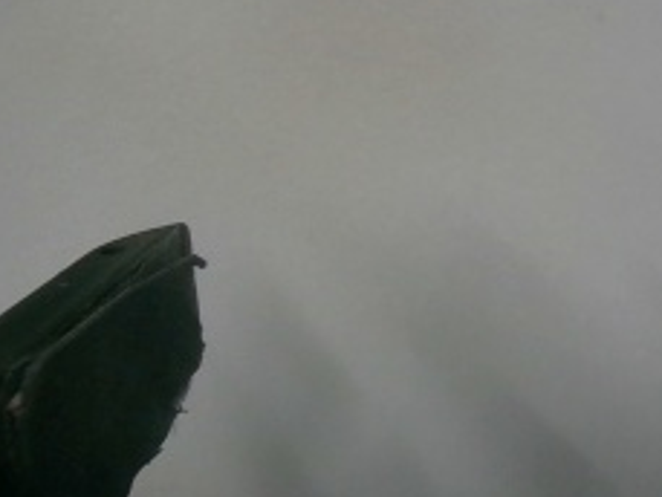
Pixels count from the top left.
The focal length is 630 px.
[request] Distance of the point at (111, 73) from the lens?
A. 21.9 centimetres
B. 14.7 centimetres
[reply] A
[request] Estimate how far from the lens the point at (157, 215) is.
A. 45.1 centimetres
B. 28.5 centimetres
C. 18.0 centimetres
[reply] C
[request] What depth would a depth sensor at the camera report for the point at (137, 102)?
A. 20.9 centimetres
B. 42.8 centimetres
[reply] A
